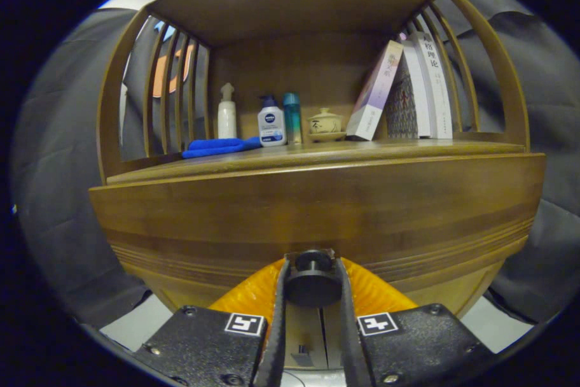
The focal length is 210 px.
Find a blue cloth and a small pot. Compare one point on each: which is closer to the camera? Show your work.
Blue cloth: pixel (204, 147), depth ~ 35.6 cm
Small pot: pixel (325, 122), depth ~ 41.0 cm
Depths: 35.6 < 41.0
Closer to the camera: blue cloth
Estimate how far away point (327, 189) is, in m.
0.153
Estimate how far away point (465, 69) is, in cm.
22.7
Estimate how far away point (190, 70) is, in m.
0.342
